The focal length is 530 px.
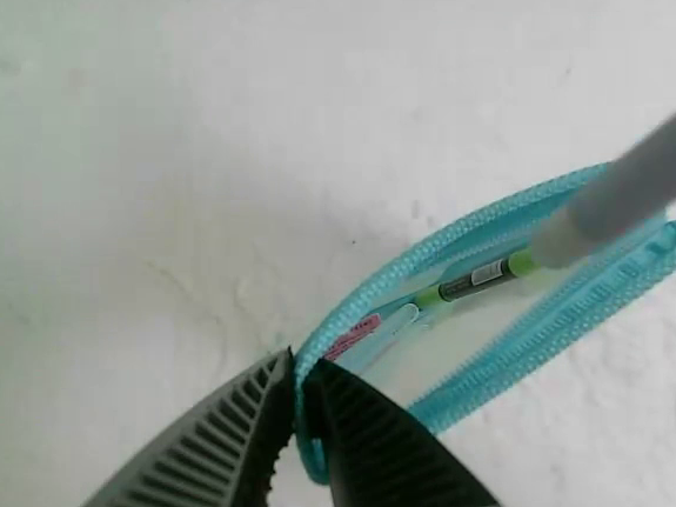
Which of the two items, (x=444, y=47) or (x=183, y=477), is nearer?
(x=183, y=477)

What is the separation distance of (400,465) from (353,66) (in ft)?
1.001

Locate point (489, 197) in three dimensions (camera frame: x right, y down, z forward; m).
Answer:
(0.093, -0.035, 0.330)

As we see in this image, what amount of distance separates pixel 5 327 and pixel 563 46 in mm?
396

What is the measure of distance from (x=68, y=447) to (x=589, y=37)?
41.0cm

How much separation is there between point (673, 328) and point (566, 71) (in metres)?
0.171

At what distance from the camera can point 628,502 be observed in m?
0.285

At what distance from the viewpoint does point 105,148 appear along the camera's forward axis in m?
0.349

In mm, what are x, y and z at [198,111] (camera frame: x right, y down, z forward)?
(-93, -95, 353)

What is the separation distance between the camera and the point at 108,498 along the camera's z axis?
0.287 feet

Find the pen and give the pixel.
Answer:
(630, 186)

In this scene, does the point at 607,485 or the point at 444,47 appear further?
the point at 444,47

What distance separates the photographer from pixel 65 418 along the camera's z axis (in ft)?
1.006

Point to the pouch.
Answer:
(536, 333)

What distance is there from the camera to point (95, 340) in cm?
31.7

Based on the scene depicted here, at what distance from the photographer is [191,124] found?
0.351m

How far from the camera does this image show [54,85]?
36.2 centimetres

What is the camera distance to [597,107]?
34.1cm
